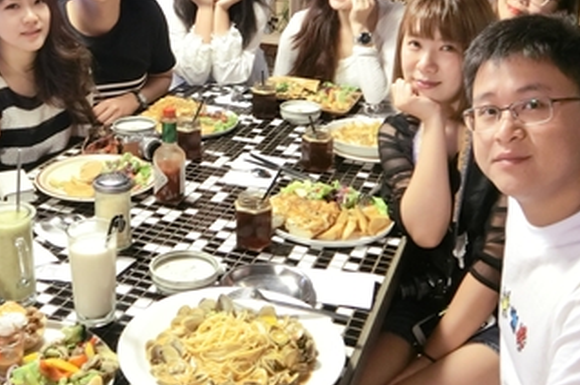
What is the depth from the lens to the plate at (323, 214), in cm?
136.6
